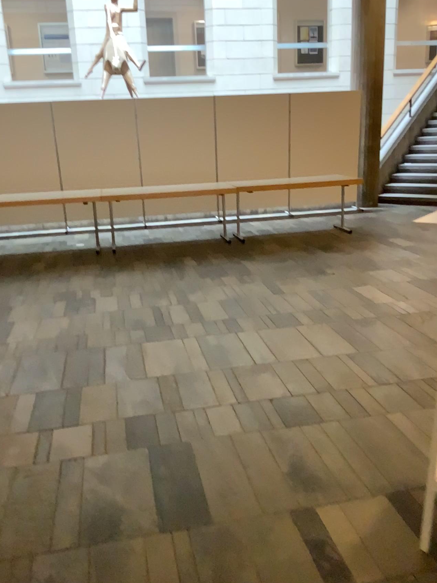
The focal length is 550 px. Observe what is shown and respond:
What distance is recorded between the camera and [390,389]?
10.3 feet

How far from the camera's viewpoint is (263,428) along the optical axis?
9.18 feet

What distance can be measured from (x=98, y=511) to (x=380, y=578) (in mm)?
1102

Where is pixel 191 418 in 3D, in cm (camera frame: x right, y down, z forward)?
(-14, 67, 293)

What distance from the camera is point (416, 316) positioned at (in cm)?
428

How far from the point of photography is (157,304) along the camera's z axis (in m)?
4.84

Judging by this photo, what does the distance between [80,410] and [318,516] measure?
148 centimetres

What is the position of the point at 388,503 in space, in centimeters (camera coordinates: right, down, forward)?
(68, 85, 222)

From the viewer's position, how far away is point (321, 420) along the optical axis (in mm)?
2846

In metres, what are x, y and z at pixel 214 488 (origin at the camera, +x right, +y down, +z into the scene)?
(-0.02, 0.84, 2.36)

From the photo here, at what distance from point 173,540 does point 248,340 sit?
2022 mm

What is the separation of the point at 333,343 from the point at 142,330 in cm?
145

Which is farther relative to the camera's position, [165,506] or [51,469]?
[51,469]

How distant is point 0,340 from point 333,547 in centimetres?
302

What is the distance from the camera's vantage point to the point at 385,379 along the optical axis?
328 cm

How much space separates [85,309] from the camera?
15.6 feet

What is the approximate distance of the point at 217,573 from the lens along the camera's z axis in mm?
1902

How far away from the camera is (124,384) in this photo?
3.34m

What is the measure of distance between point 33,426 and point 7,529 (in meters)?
0.79
